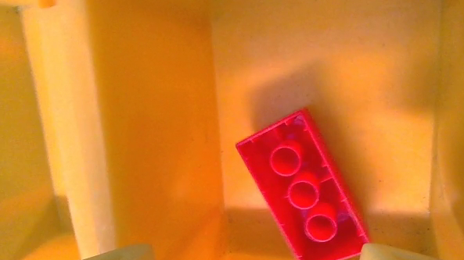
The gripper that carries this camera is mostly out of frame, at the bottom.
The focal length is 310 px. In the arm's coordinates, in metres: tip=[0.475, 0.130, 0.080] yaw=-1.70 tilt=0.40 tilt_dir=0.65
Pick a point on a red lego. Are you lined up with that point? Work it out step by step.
Red lego: at (289, 163)
Where the gripper would land: (281, 212)
Error right in the picture ≈ 0.003 m
Error up in the picture ≈ 0.021 m
Picture right, in the arm's axes = (cos(yaw), sin(yaw)) = (cos(-1.70), sin(-1.70)) = (-0.129, -0.992)
Picture up, in the arm's axes = (-sin(yaw), cos(yaw)) = (0.992, -0.129)
Move = error right × picture right + error up × picture up = 0.003 × (-0.129, -0.992) + 0.021 × (0.992, -0.129) = (0.020, -0.006) m
Target = tip + move = (0.475, 0.130) + (0.020, -0.006) = (0.495, 0.124) m
Distance to move = √(0.020² + (-0.006)²) = 0.021 m
Lined up (within 0.02 m)? 0.021 ≥ 0.02, so no
